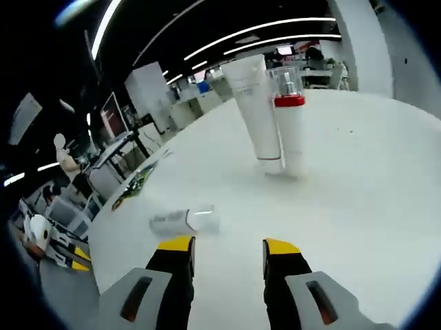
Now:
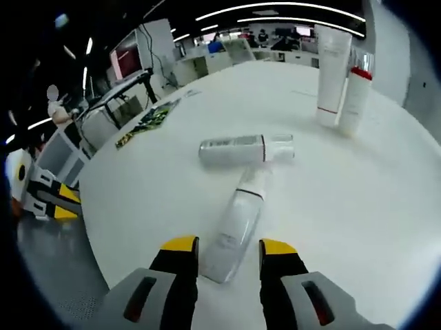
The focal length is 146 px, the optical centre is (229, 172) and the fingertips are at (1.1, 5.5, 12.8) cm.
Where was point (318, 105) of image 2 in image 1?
[256, 155]
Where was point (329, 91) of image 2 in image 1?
[261, 136]
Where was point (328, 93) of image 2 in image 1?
[261, 138]
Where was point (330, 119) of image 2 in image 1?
[273, 166]
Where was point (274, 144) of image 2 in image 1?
[197, 217]
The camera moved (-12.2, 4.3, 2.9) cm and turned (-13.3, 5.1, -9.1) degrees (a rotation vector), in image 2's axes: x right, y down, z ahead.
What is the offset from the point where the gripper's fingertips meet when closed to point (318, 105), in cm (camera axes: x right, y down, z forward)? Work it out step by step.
Match in image 1: (256, 155)
Lens distortion: too large to triangulate
Depth by eye: about 20.3 cm
Right of the camera: about 15.6 cm
Down from the camera: about -11.8 cm
From the fingertips = (right, down, depth) - fingertips = (15.6, -11.8, 20.3) - (1.1, 5.5, 12.8) = (14.5, -17.3, 7.5) cm
If I closed now, would that point be between the fingertips? no
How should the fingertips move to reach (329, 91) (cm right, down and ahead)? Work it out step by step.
Match in image 1: (261, 136)
Lens distortion: too large to triangulate
Depth by eye: about 16.4 cm
Right of the camera: about 15.7 cm
Down from the camera: about -12.7 cm
From the fingertips = (right, down, depth) - fingertips = (15.7, -12.7, 16.4) - (1.1, 5.5, 12.8) = (14.6, -18.2, 3.6) cm
If I closed now, would that point be between the fingertips? no
